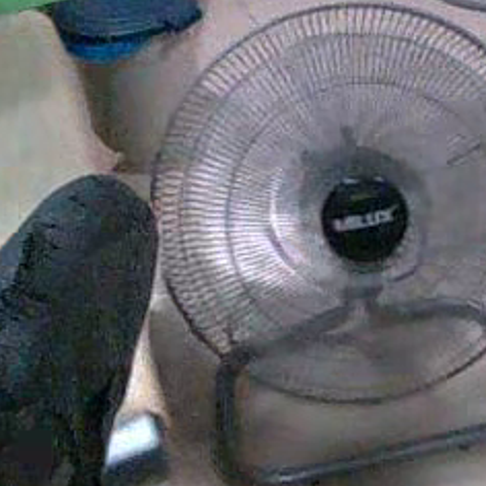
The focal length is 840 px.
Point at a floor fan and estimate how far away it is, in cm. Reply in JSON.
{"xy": [353, 196], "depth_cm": 84.1}
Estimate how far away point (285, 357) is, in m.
0.923
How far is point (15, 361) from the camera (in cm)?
6.5
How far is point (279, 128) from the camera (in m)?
0.930
